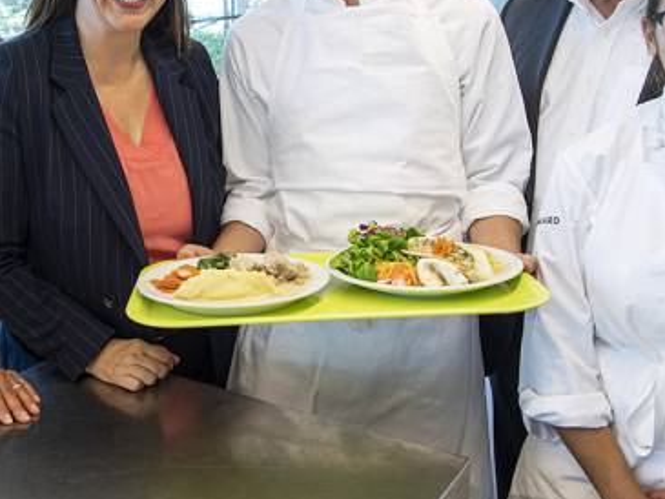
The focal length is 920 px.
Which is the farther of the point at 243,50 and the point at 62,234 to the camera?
the point at 243,50

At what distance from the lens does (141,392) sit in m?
1.56

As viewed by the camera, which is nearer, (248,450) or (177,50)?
(248,450)

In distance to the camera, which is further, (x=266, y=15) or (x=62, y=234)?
(x=266, y=15)

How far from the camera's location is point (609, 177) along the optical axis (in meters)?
1.58

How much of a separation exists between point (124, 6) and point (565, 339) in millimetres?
984

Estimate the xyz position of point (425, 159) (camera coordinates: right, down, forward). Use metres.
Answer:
(0.19, -0.18, 1.89)

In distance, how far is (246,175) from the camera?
1.97 meters

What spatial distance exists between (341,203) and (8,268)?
684 mm

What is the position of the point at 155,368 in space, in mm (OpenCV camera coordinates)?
(-308, 208, 1591)

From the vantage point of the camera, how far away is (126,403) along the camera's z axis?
151 cm

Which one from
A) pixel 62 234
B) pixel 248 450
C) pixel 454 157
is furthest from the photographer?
pixel 454 157

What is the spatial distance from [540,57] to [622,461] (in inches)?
38.5

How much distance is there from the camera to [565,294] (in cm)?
160

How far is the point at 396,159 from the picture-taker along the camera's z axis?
188 centimetres

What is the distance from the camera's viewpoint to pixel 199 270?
156 cm

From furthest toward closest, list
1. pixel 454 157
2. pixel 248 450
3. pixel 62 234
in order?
pixel 454 157, pixel 62 234, pixel 248 450

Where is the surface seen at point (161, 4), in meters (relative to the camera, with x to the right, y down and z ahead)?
(-0.34, -0.49, 1.77)

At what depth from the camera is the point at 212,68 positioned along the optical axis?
1.97 meters

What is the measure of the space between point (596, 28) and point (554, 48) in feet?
0.34

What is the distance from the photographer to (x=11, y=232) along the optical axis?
63.2 inches

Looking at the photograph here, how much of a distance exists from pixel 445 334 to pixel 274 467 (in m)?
0.67

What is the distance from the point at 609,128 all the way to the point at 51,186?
3.22 ft
